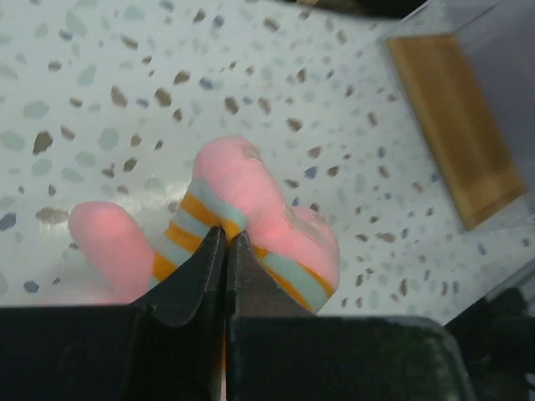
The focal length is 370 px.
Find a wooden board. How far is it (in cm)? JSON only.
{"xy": [481, 175], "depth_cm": 53.6}
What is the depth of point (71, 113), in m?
0.299
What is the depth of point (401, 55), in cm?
51.9
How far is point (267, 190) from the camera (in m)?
0.155
